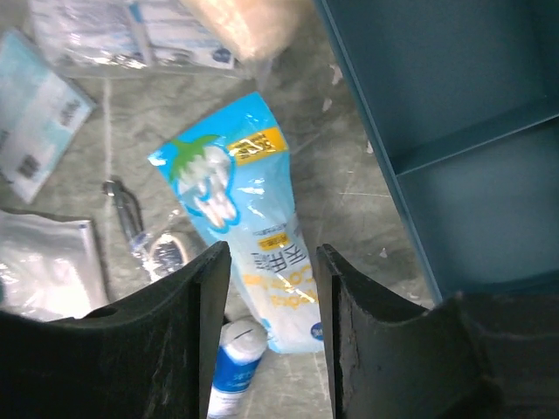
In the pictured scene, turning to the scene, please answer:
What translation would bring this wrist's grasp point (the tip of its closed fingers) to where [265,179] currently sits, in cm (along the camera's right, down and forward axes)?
(-0.6, -3.0, 1.4)

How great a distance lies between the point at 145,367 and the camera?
66 millimetres

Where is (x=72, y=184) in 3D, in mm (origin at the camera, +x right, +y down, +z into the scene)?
(-146, -15, 232)

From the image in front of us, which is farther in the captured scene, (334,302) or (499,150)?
(499,150)

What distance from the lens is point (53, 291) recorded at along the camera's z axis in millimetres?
263

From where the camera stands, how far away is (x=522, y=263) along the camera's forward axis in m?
0.19

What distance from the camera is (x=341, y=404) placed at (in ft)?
0.31

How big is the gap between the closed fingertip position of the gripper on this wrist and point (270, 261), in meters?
0.03

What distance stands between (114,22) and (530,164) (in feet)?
0.70

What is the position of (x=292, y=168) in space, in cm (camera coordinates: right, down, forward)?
(0.3, -2.2, 19.6)

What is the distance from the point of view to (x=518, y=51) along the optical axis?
0.15 meters

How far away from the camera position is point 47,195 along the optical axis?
240 millimetres

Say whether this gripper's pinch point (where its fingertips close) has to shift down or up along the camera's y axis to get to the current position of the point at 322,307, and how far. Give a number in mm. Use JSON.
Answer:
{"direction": "down", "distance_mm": 22}

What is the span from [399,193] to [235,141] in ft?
0.26

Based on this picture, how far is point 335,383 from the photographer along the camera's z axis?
105 mm

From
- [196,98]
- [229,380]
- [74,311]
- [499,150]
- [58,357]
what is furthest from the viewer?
[74,311]

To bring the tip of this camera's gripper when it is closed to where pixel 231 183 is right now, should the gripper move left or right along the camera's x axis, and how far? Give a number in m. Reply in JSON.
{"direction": "left", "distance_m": 0.024}

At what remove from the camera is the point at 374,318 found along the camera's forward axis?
0.209ft

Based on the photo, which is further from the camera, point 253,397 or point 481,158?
point 253,397

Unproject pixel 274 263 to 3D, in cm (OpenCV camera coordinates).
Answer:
(-0.6, 2.9, 17.9)

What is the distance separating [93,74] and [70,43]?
20 mm

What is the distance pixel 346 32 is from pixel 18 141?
0.22m

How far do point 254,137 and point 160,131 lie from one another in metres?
0.07

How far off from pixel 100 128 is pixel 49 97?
0.112 ft

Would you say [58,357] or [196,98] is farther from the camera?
[196,98]

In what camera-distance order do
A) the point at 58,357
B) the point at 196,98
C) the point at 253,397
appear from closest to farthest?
1. the point at 58,357
2. the point at 196,98
3. the point at 253,397

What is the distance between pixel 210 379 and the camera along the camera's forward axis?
0.12 meters
